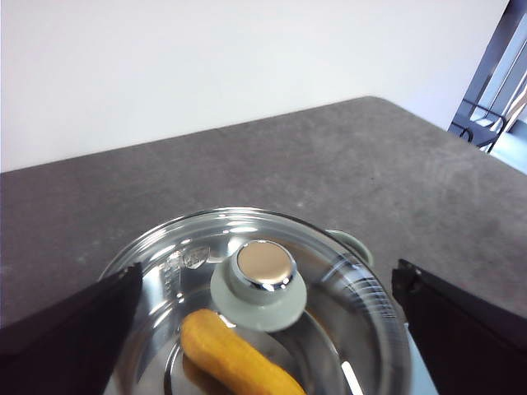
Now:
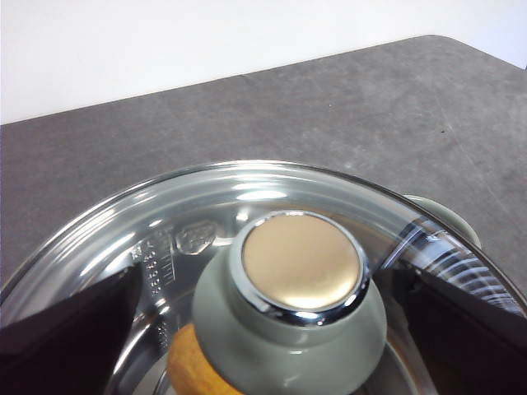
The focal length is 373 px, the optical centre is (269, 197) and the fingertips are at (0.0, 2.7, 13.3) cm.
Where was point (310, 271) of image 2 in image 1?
[268, 269]
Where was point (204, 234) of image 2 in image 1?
[201, 255]
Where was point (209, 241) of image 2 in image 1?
[204, 260]
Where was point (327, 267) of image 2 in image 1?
[276, 267]
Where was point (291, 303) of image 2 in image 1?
[260, 281]
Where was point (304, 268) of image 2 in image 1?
[266, 267]
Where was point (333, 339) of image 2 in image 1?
[278, 299]
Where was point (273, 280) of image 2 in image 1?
[252, 272]
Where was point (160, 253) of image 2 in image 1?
[174, 266]
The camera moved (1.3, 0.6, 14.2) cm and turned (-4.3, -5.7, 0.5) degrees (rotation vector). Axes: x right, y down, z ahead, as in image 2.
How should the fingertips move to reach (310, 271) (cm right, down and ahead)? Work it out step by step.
In image 1: (268, 269)
Lens distortion: small
Without the rotation = (268, 269) rotated by (4.3, 5.7, -0.5) degrees = (306, 240)
Shift in y = 240 - 271 = -31 px
Pixels from centre = 240 - 197 = 43 px
Depth = (focal length * move down - pixels from centre * move ahead) / shift = (373 * 0.6 - 43 * 14.2) / (-31) = (223.8 - 610.6) / (-31) = -386.8 / (-31) = 12.5 cm
Right of the camera = (x - centre x) * depth / focal length = (310 - 269) * 12.5 / 373 = 1.4 cm
Down from the camera = (y - centre y) * depth / focal length = (271 - 197) * 12.5 / 373 = 2.5 cm
From the fingertips = (right, down, depth) - fingertips = (1.4, 2.5, 12.5) - (0.0, 2.7, 13.3) = (1.4, -0.2, -0.8) cm
Would closing now pinch that exact spot? yes
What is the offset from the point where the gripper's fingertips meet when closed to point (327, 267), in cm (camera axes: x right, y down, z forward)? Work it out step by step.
In image 1: (276, 267)
Lens distortion: small
Without the rotation = (276, 267) rotated by (4.3, 5.7, -0.5) degrees = (314, 239)
Shift in y = 239 - 267 = -28 px
Pixels from centre = 239 - 197 = 42 px
Depth = (focal length * move down - pixels from centre * move ahead) / shift = (373 * 0.6 - 42 * 14.2) / (-28) = (223.8 - 596.4) / (-28) = -372.6 / (-28) = 13.3 cm
Right of the camera = (x - centre x) * depth / focal length = (327 - 269) * 13.3 / 373 = 2.1 cm
Down from the camera = (y - centre y) * depth / focal length = (267 - 197) * 13.3 / 373 = 2.5 cm
From the fingertips = (right, down, depth) - fingertips = (2.1, 2.5, 13.3) - (0.0, 2.7, 13.3) = (2.1, -0.2, 0.0) cm
Would closing now pinch that exact spot? maybe
